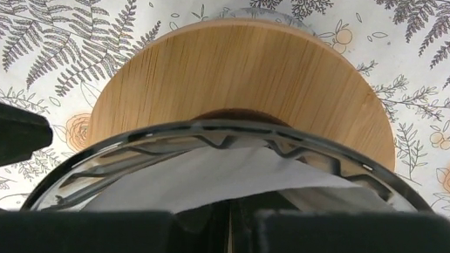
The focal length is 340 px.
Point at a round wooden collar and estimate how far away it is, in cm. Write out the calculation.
Pixel: (238, 71)
Edges: (115, 74), (375, 93)
Size in the image = √((375 - 115)² + (93 - 74)²) = 261 px
Actual size ≈ 8.9 cm
Depth = focal length × actual size / size in the image = 340 × 8.9 / 261 = 11.6 cm
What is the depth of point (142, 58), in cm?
11.5
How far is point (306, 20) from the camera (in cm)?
21.0
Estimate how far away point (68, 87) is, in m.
0.239
